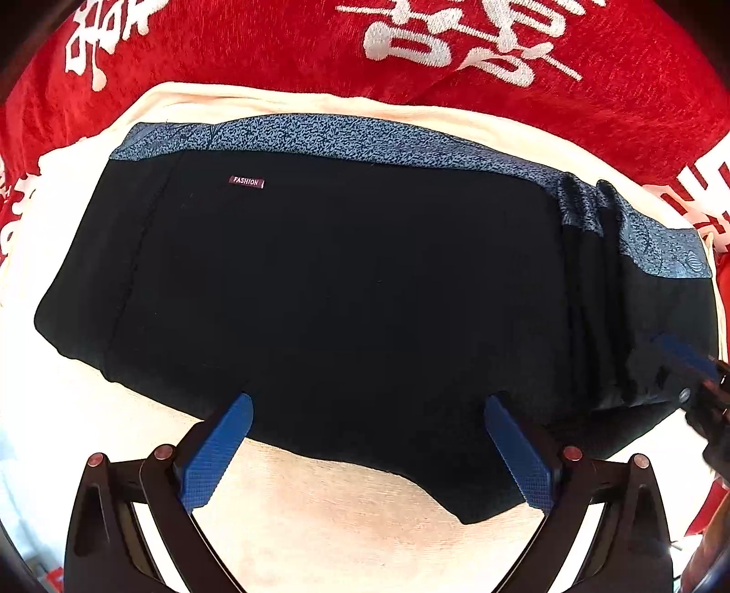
the cream cloth near <319, 515> to the small label reading FASHION near <246, 182> straight line:
23.1 cm
the spot at pixel <358, 122> to the folded black pants near <342, 283> straight line:
12.7 cm
the spot at pixel <353, 295> to the spot at pixel <530, 224> straight line:
12.7 cm
